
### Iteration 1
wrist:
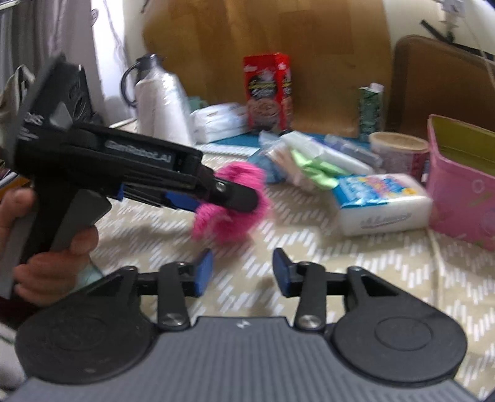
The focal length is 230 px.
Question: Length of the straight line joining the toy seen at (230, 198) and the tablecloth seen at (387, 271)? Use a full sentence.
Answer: The distance separating the toy seen at (230, 198) and the tablecloth seen at (387, 271) is roughly 12.5 centimetres.

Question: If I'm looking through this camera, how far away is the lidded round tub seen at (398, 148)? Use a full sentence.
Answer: The z-distance from the camera to the lidded round tub seen at (398, 148) is 21.4 centimetres.

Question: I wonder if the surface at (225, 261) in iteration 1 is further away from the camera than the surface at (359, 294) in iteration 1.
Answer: Yes.


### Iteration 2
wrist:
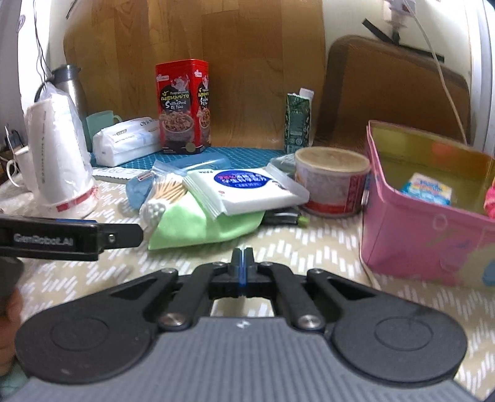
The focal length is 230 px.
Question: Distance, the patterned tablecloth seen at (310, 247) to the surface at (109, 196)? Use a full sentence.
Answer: Going straight from the patterned tablecloth seen at (310, 247) to the surface at (109, 196) covers 26.5 centimetres.

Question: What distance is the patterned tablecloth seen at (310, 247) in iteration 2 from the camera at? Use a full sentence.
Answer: The distance from the camera to the patterned tablecloth seen at (310, 247) in iteration 2 comes out to 19.0 centimetres.

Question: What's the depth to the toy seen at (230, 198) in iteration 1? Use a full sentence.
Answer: From the lens, the toy seen at (230, 198) in iteration 1 is about 11.9 centimetres away.


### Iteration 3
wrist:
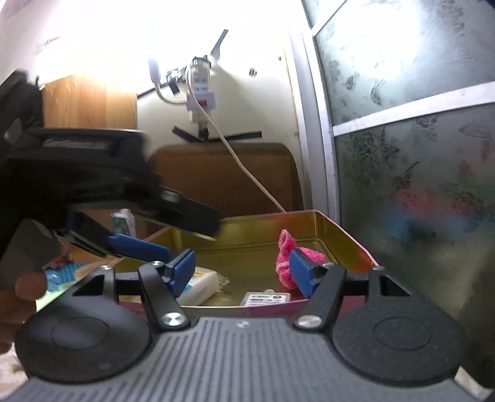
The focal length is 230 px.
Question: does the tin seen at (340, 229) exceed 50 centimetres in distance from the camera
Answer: No.

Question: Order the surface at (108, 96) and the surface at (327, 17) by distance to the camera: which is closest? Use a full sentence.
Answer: Depth-wise, of the surface at (108, 96) and the surface at (327, 17), the nearer is the surface at (327, 17).

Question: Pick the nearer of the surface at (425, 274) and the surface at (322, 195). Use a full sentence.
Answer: Out of the surface at (425, 274) and the surface at (322, 195), closest to the camera is the surface at (425, 274).

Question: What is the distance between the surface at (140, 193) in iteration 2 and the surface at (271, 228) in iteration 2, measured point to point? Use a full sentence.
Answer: In the real scene, the surface at (140, 193) in iteration 2 and the surface at (271, 228) in iteration 2 are separated by 15.0 centimetres, point to point.

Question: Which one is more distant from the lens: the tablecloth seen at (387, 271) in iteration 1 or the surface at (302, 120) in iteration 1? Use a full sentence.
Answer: When the tablecloth seen at (387, 271) in iteration 1 and the surface at (302, 120) in iteration 1 are compared by camera distance, the farther is the surface at (302, 120) in iteration 1.

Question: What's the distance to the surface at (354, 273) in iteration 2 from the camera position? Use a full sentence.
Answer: Relative to the camera, the surface at (354, 273) in iteration 2 sits at a depth of 16.0 centimetres.

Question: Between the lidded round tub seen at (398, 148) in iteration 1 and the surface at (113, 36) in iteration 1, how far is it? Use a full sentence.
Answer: Measured in 3D, the distance from the surface at (113, 36) in iteration 1 to the lidded round tub seen at (398, 148) in iteration 1 is 93.3 centimetres.

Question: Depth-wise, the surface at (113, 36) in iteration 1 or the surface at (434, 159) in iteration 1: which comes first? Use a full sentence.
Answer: Of the two, the surface at (113, 36) in iteration 1 and the surface at (434, 159) in iteration 1, the one nearest the camera is the surface at (434, 159) in iteration 1.

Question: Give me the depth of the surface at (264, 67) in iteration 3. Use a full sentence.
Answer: The distance from the camera to the surface at (264, 67) in iteration 3 comes out to 53.5 centimetres.

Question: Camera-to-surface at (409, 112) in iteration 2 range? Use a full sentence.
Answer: The camera depth at the surface at (409, 112) in iteration 2 is 35.5 centimetres.

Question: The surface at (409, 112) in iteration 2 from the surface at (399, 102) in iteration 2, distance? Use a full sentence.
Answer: distance from the surface at (409, 112) in iteration 2 to the surface at (399, 102) in iteration 2 is roughly 2.8 centimetres

